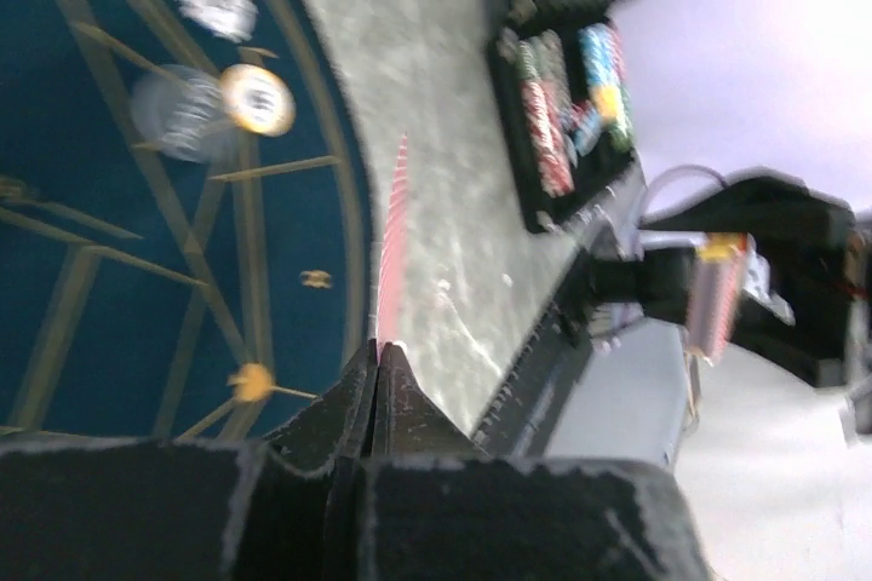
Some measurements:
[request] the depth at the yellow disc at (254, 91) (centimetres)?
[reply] ~31.3 centimetres
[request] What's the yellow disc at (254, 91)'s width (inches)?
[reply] ~1.9 inches
